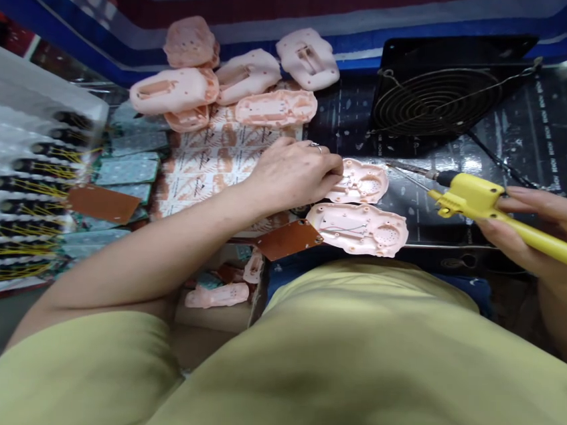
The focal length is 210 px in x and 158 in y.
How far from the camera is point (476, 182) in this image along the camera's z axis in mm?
143

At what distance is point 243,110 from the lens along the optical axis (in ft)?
1.02

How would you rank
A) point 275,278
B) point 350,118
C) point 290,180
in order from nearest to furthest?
point 290,180, point 350,118, point 275,278

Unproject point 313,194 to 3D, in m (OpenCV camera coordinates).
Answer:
(0.030, -0.024, 0.201)

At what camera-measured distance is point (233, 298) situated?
68.6cm

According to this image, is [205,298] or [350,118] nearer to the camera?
[350,118]

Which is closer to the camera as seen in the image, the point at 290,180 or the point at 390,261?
the point at 290,180

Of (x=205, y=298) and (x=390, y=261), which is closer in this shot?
(x=390, y=261)

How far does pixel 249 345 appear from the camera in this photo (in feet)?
0.63

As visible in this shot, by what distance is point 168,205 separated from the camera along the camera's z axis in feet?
1.10

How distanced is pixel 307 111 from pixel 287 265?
0.36 metres

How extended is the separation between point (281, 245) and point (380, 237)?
0.12 metres

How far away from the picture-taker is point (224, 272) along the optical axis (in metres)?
0.74

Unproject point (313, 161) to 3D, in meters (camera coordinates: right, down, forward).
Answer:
(0.027, -0.060, 0.183)

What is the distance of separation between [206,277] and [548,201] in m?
0.81

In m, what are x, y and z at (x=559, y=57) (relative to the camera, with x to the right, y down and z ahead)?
(0.321, -0.242, 0.175)

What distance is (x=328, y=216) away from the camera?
25.5cm

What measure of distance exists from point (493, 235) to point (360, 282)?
176 millimetres

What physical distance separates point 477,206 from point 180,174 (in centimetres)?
36.5

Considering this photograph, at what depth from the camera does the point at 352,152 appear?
10.38 inches

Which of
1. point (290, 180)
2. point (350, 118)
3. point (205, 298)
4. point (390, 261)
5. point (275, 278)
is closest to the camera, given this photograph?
point (290, 180)

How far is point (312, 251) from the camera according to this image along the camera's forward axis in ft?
1.36

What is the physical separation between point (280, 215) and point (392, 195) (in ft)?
0.48
